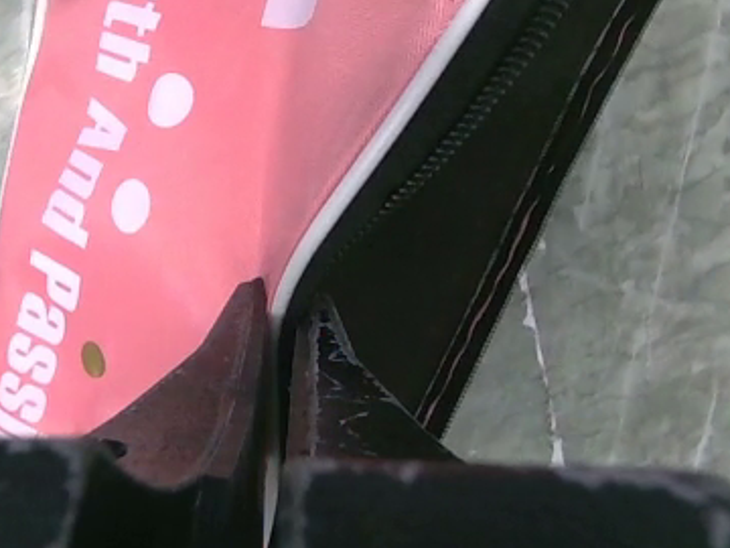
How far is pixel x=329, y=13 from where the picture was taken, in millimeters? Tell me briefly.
Pixel x=329, y=13 has a depth from the camera of 140 mm.

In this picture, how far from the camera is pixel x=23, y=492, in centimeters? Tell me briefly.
Pixel x=23, y=492 sits 3.3 cm from the camera.

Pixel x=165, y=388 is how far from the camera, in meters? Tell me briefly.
In camera coordinates, pixel x=165, y=388 has a depth of 0.095 m.

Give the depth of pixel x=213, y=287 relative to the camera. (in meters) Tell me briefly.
The depth of pixel x=213, y=287 is 0.158 m.

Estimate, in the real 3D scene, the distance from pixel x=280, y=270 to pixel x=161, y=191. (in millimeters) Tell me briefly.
The 3D distance between pixel x=280, y=270 and pixel x=161, y=191 comes to 42 mm.

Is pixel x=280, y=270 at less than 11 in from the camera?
Yes

